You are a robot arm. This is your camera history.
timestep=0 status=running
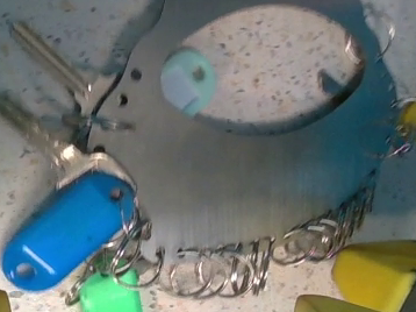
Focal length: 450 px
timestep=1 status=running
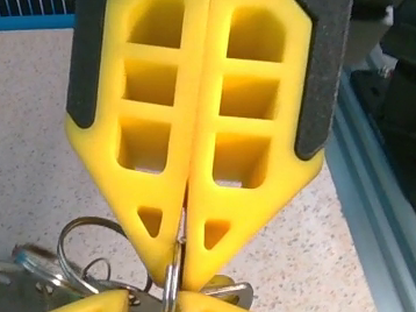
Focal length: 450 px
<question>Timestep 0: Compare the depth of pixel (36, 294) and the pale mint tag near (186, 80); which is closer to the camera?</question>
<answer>Comparing how far pixel (36, 294) and the pale mint tag near (186, 80) are from the camera, the nearer is pixel (36, 294).</answer>
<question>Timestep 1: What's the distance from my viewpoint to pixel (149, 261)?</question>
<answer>The estimated depth of pixel (149, 261) from the camera is 88 millimetres.</answer>
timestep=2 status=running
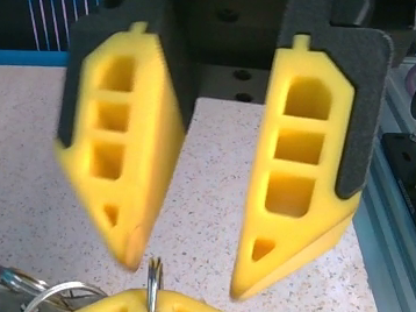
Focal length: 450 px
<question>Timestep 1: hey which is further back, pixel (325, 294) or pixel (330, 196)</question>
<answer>When pixel (325, 294) and pixel (330, 196) are compared by camera distance, the farther is pixel (330, 196).</answer>
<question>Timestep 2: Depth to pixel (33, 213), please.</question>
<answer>Seen from the camera, pixel (33, 213) lies at a depth of 427 millimetres.</answer>
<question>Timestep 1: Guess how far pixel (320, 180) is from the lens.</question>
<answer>The photo places pixel (320, 180) at a depth of 409 millimetres.</answer>
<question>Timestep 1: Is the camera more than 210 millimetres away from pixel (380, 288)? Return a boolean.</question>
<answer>true</answer>
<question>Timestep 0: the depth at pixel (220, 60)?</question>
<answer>From the lens, pixel (220, 60) is about 179 millimetres away.</answer>
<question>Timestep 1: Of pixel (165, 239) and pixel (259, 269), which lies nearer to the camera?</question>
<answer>Of pixel (165, 239) and pixel (259, 269), the one in front from the camera's view is pixel (165, 239).</answer>
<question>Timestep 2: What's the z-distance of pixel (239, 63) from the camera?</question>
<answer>The range from the camera to pixel (239, 63) is 155 millimetres.</answer>
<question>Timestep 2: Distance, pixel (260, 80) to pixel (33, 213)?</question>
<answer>The Euclidean distance from pixel (260, 80) to pixel (33, 213) measures 337 millimetres.</answer>
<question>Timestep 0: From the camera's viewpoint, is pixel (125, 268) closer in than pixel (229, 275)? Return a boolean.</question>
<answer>true</answer>
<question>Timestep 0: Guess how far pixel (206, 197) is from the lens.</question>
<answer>From the look of it, pixel (206, 197) is 185 millimetres from the camera.</answer>
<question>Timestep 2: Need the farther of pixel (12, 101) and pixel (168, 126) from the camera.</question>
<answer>Comparing how far pixel (12, 101) and pixel (168, 126) are from the camera, the farther is pixel (12, 101).</answer>
